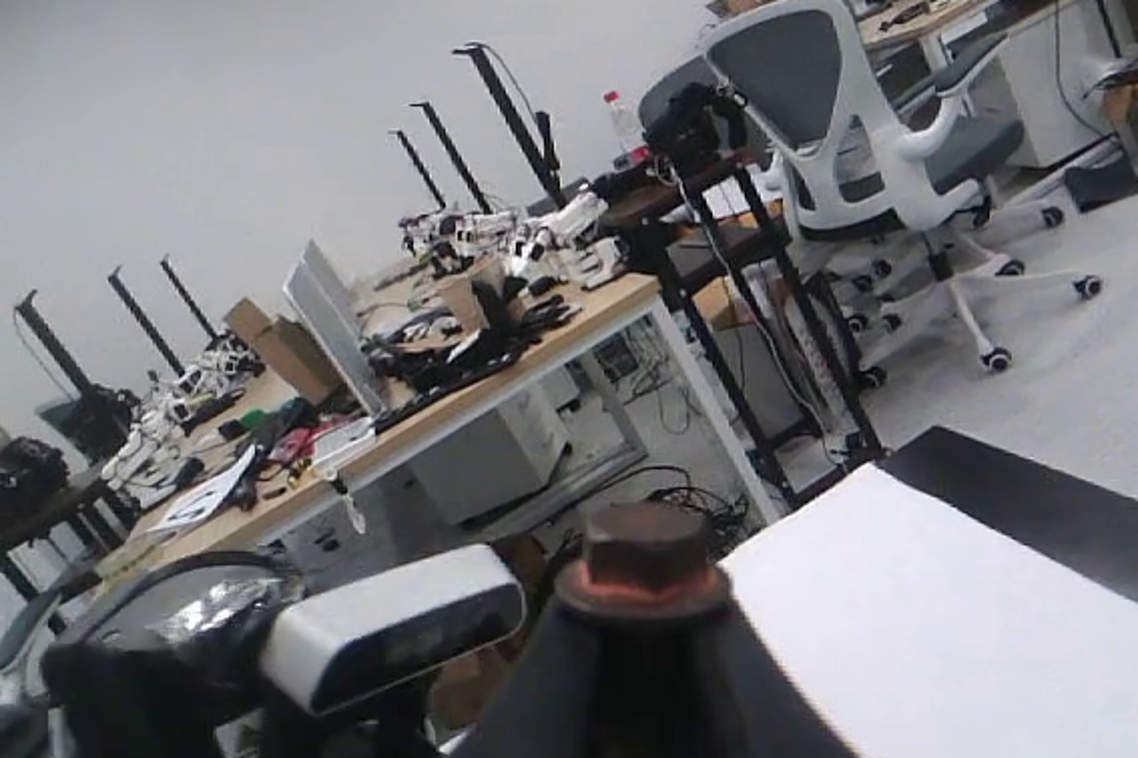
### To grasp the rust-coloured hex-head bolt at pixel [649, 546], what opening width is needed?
Around 1.3 cm.

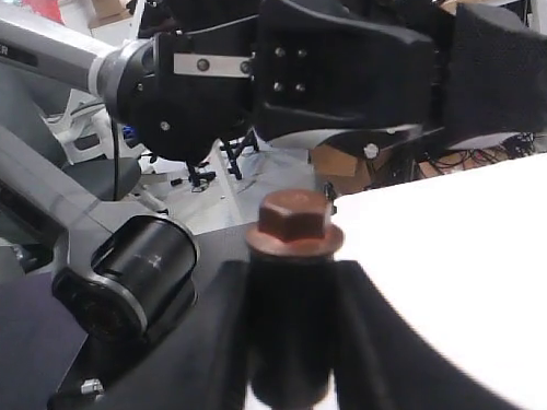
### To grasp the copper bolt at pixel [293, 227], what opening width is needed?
Around 1.6 cm.

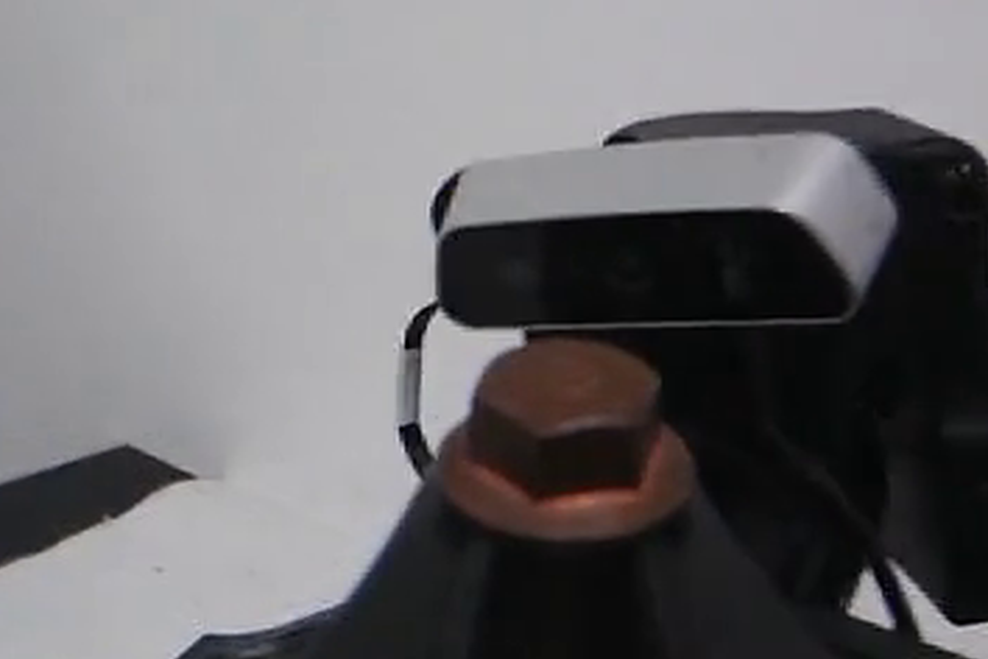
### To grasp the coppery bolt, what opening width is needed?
Around 1.4 cm.

